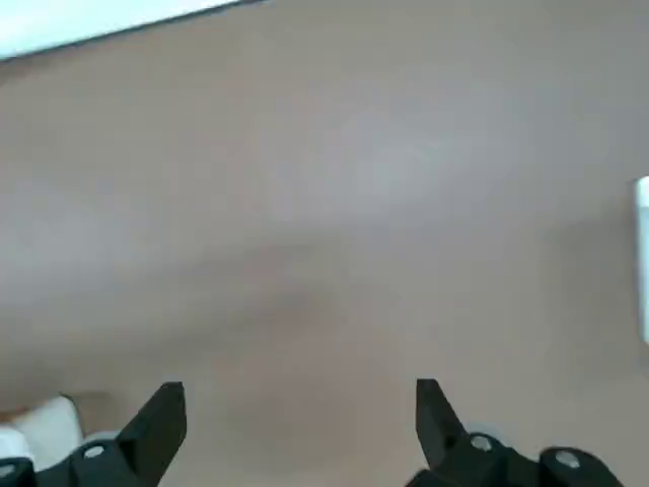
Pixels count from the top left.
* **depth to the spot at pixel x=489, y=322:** 56.3 cm
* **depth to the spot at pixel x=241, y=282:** 56.9 cm
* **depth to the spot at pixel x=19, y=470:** 9.2 cm
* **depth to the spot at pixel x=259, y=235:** 56.1 cm
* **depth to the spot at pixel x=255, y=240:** 56.2 cm
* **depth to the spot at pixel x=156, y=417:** 11.8 cm
